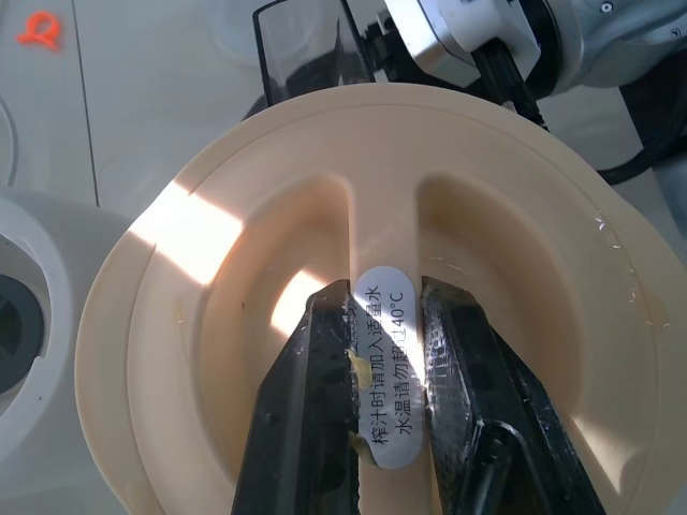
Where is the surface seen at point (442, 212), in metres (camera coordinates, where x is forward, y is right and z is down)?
(0.107, 0.026, -0.012)

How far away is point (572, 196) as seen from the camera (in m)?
0.10

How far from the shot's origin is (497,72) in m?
0.14

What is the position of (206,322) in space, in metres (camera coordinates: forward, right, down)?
(0.097, -0.031, 0.014)

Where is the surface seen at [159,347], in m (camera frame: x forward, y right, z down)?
(0.092, -0.040, 0.019)

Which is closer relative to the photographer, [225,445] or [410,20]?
[225,445]

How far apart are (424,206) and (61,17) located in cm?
36.8

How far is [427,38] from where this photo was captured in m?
0.14

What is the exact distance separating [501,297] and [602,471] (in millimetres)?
44

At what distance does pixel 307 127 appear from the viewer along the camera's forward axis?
10.4 centimetres

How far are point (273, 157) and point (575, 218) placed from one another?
2.82 inches

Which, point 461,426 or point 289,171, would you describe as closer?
point 461,426

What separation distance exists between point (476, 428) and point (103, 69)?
364 millimetres

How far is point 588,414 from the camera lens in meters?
0.08

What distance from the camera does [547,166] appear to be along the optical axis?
3.90 inches

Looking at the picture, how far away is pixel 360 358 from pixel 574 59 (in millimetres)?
165

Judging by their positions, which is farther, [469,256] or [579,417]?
[469,256]

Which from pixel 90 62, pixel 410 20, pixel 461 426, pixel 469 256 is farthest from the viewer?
pixel 90 62

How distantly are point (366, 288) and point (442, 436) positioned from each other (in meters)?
0.03

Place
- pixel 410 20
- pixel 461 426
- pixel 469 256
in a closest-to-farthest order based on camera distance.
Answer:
pixel 461 426
pixel 469 256
pixel 410 20

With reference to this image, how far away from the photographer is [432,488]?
0.07m

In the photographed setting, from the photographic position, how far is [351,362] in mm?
71

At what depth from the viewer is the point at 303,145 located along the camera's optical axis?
10.3cm
